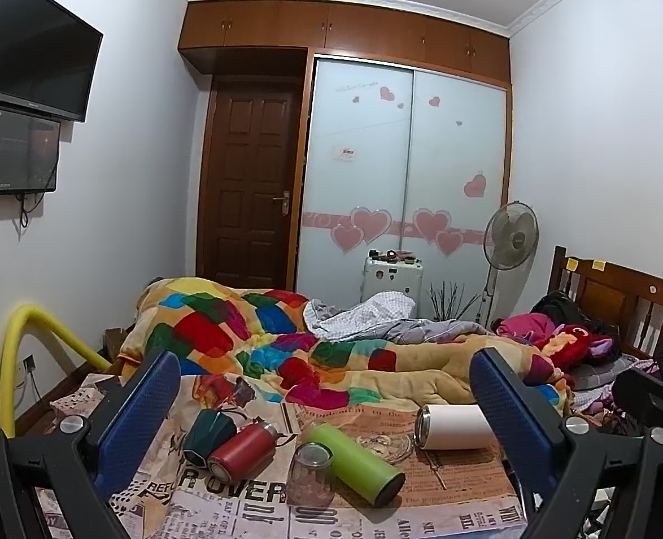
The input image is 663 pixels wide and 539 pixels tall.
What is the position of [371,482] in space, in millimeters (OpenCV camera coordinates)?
(57, 298, 418)

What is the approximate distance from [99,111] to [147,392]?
6.104 feet

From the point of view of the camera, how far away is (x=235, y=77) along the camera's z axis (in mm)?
2693

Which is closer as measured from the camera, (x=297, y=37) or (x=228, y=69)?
(x=297, y=37)

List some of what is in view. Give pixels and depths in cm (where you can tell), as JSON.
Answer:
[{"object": "smooth clear glass dish", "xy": [383, 444]}, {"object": "newsprint-patterned cloth", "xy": [268, 514], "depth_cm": 39.3}, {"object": "glass jar", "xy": [310, 472]}]

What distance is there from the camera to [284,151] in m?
2.835

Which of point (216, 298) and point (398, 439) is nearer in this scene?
point (398, 439)

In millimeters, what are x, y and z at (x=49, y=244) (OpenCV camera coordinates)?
(-1213, -88, 1131)

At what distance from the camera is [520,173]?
7.076ft

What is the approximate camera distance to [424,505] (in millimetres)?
422

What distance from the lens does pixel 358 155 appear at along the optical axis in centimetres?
229.6

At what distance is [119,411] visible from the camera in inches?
2.96

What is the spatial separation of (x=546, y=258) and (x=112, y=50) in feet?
9.001

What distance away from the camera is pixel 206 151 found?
9.231 feet

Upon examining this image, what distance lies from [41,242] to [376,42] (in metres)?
2.384

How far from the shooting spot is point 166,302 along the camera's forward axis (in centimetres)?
102.1

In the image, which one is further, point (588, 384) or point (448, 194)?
point (448, 194)

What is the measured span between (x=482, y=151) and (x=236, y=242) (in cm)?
217.1
